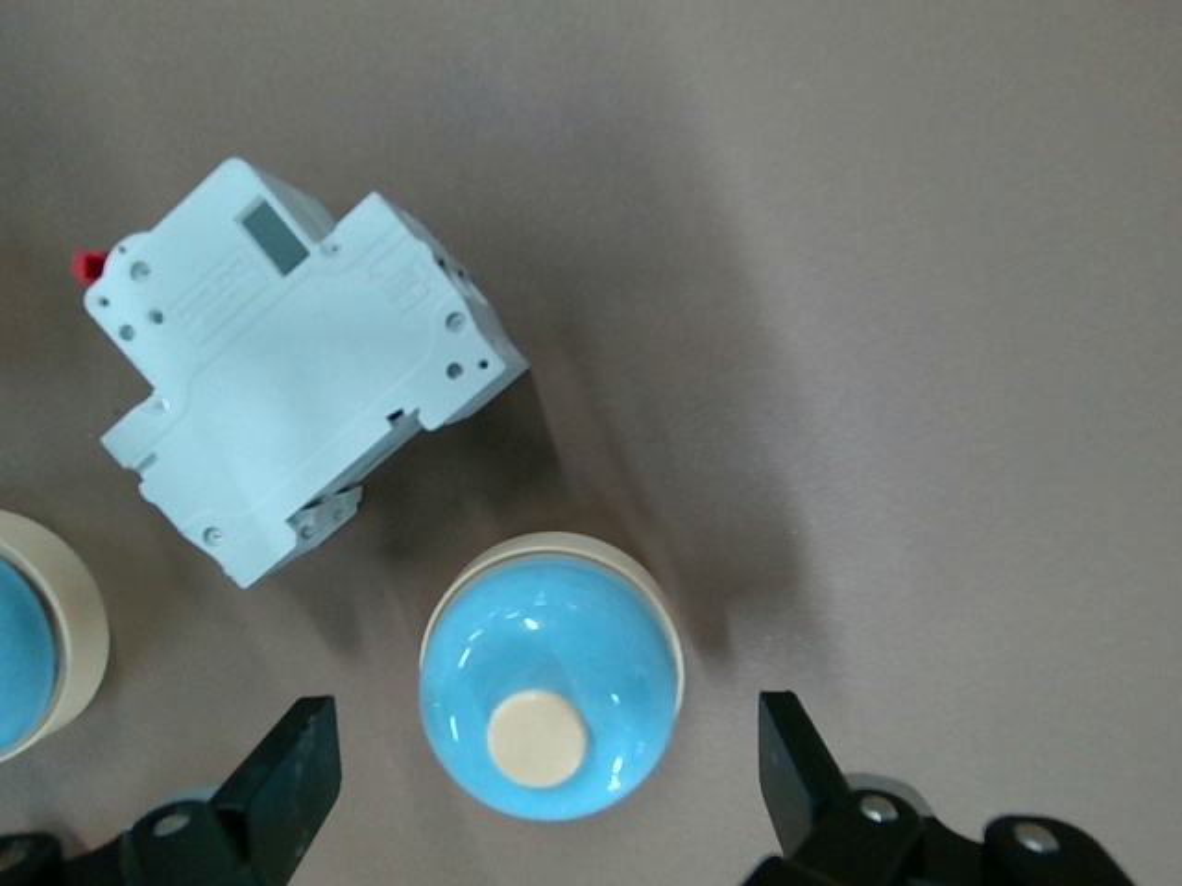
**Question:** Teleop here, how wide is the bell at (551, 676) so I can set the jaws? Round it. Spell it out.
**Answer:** six centimetres

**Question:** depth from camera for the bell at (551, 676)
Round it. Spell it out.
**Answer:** fourteen centimetres

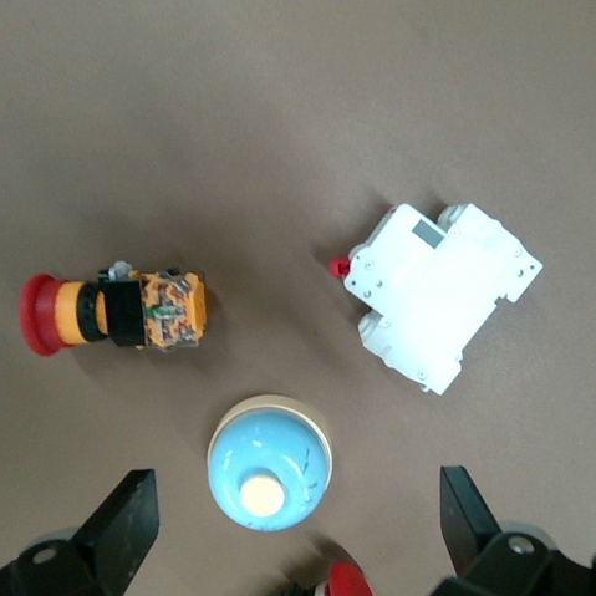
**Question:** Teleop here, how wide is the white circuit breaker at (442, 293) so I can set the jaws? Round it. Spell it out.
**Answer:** six centimetres

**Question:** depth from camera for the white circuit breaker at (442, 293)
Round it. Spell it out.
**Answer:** twenty-one centimetres

